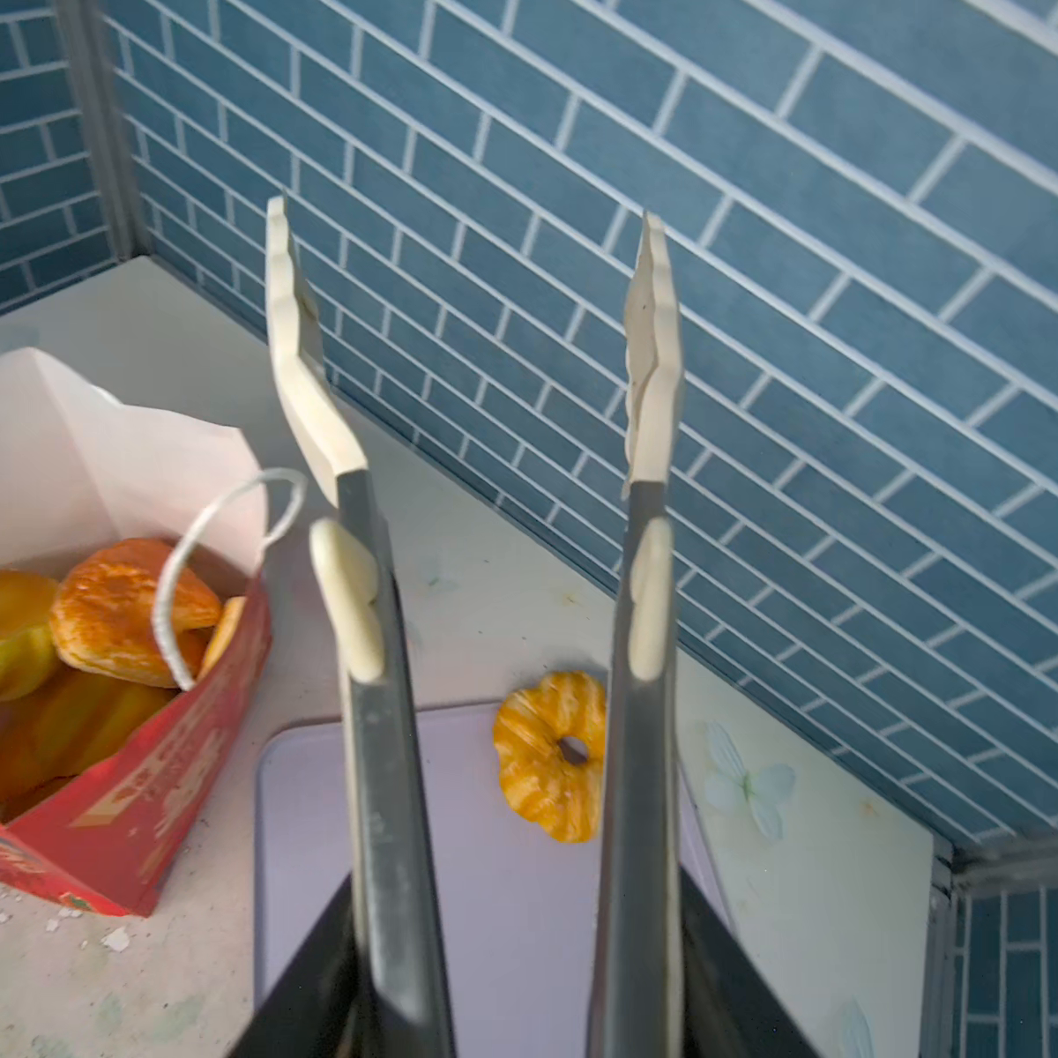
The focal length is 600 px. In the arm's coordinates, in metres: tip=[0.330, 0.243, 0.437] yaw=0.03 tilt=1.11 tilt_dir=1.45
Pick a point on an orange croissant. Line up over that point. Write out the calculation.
Orange croissant: at (100, 607)
Spot straight below the gripper: (500, 896)
Error right in the picture ≈ -0.154 m
Error up in the picture ≈ 0.149 m
Picture right, in the arm's axes = (cos(yaw), sin(yaw)) = (cos(0.03), sin(0.03)) = (1.000, 0.030)
Picture up, in the arm's axes = (-sin(yaw), cos(yaw)) = (-0.030, 1.000)
Move = error right · picture right + error up · picture up = -0.154 · (1.000, 0.030) + 0.149 · (-0.030, 1.000) = (-0.158, 0.144) m
New position = tip + move = (0.330, 0.243) + (-0.158, 0.144) = (0.172, 0.387) m
Distance to move = √((-0.158)² + 0.144²) = 0.214 m
Lined up to begin with (within 0.02 m)? 0.214 ≥ 0.02, so no
